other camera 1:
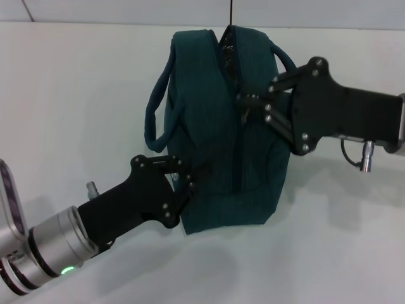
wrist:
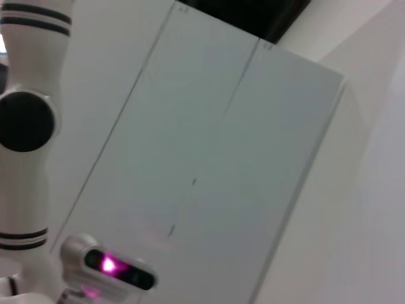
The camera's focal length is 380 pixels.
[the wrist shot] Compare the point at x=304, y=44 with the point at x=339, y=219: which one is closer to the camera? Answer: Of the point at x=339, y=219 and the point at x=304, y=44, the one nearer the lens is the point at x=339, y=219.
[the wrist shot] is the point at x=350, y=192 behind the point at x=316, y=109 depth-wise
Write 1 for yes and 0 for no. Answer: 0
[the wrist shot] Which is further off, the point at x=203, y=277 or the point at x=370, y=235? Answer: In terms of distance to the camera, between the point at x=203, y=277 and the point at x=370, y=235 the larger belongs to the point at x=203, y=277.
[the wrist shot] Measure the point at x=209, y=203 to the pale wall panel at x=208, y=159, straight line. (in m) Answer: The pale wall panel at x=208, y=159 lies at a distance from the point at x=209, y=203 of about 0.15 m.
